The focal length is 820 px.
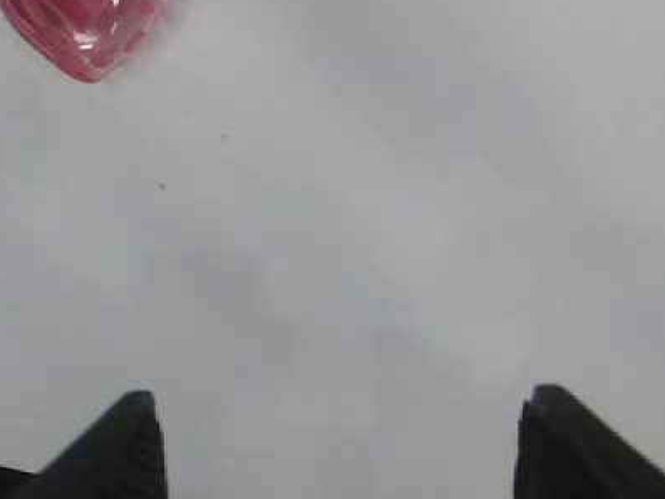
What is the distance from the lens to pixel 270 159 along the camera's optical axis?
0.791ft

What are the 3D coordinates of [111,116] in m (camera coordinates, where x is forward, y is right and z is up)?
(0.238, -0.064, 0.038)

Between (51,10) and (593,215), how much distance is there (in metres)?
0.162

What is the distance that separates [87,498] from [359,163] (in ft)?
0.548

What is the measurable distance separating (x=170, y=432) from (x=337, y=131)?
11.3 cm

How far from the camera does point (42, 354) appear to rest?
0.261 m

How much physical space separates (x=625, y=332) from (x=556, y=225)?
1.67 inches

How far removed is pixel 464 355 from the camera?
0.260m

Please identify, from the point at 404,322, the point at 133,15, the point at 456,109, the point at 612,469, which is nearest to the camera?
the point at 612,469

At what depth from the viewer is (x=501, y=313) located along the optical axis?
25.5 centimetres

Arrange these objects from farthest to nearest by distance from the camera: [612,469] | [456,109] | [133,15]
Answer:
[456,109]
[133,15]
[612,469]

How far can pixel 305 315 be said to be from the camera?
256 millimetres

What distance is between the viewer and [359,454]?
27.1 centimetres

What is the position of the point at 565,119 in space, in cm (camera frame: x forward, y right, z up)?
(23.7, 6.7, 3.8)

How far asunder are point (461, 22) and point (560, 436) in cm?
15.5

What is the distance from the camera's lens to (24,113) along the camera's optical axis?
23.8 centimetres

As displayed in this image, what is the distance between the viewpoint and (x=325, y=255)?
9.84 inches

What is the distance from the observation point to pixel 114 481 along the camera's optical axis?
9.2cm

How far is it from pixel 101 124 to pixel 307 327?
0.283ft

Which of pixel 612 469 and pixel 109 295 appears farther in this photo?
pixel 109 295

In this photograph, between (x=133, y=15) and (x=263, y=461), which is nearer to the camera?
(x=133, y=15)

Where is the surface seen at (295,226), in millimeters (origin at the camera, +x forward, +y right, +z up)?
(247, -11, 7)
